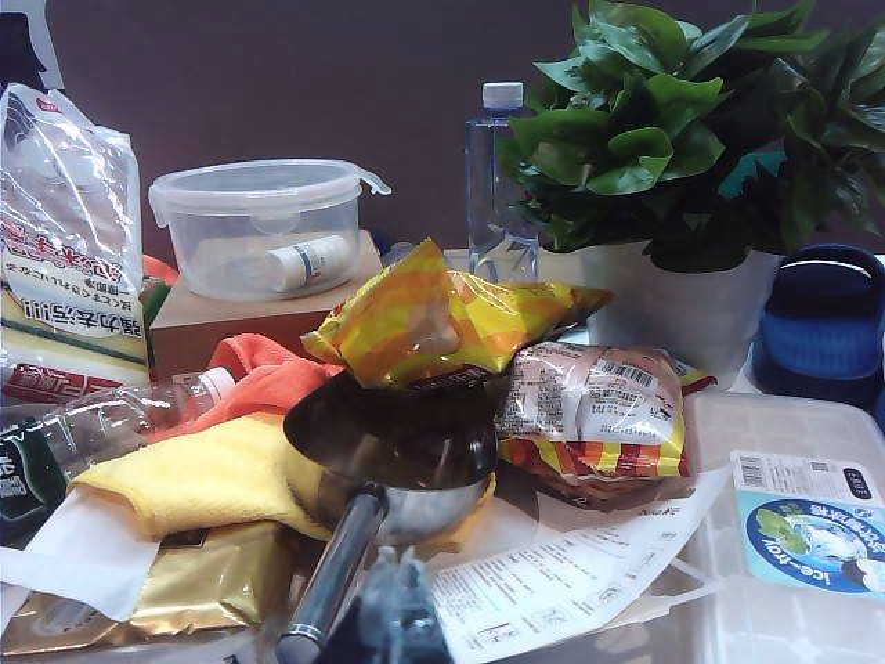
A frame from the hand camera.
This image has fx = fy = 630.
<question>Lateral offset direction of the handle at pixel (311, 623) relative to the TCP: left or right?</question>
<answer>Left</answer>
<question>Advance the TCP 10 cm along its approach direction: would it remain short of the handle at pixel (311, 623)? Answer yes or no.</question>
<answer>No</answer>
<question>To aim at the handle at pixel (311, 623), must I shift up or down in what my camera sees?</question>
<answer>Down</answer>
